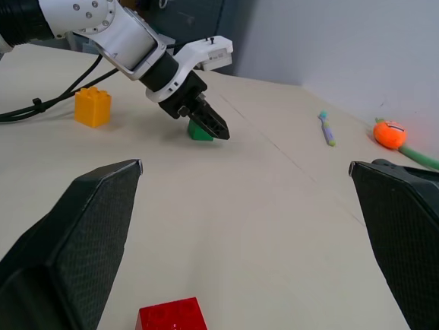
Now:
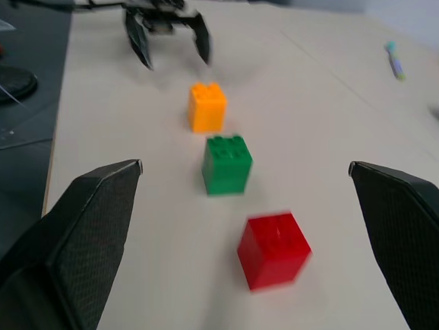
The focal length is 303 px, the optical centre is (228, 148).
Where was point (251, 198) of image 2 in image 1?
[163, 277]
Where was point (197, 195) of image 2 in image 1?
hidden
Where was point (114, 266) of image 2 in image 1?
on the gripper
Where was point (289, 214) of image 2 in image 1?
[194, 299]
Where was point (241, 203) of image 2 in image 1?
[150, 283]
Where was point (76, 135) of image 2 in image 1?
out of view
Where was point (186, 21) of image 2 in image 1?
moved
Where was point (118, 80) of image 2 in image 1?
[30, 138]
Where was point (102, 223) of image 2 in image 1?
on the gripper
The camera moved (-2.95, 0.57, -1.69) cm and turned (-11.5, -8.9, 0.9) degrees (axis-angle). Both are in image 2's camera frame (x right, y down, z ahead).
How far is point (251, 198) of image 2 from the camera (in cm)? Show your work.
Match in image 1: (163, 277)
Lens distortion: small
Without the rotation = (163, 277) rotated by (11.5, 8.9, -0.9) degrees = (215, 209)
Parallax in x = 215 - 251 = -36 px
Pixels from centre = 215 - 228 = -13 px
Depth = (focal length * move right - pixels from centre * move ahead) / parallax = (303 * (-2.95) - (-13) * (-1.69)) / (-36) = (-893.85 - 21.97) / (-36) = -915.82 / (-36) = 25.4 cm
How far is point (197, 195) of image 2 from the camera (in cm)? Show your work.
Match in image 1: hidden, so can't triangulate
Depth by eye ≈ 23.7 cm
